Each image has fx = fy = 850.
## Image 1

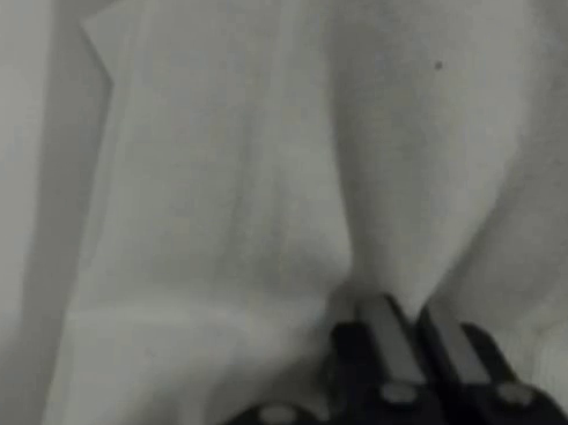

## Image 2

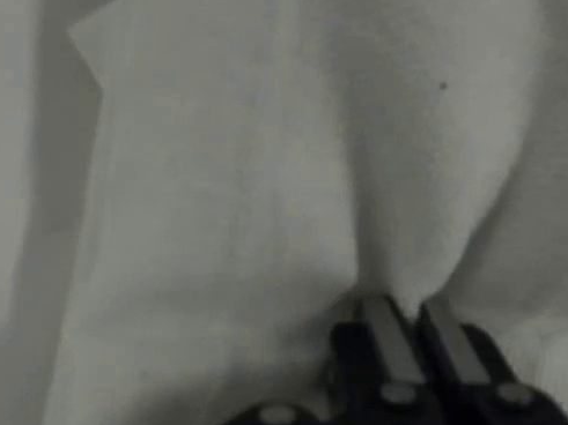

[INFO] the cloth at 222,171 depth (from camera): 15.4 centimetres
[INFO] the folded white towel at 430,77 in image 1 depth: 15.5 centimetres
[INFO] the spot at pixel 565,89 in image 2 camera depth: 16.1 centimetres
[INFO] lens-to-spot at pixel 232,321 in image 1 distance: 16.0 centimetres
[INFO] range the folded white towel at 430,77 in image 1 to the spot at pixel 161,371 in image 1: 7.3 centimetres
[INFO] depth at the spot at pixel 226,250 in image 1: 15.7 centimetres
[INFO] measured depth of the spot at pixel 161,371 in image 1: 15.5 centimetres
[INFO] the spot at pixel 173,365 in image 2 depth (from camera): 15.9 centimetres
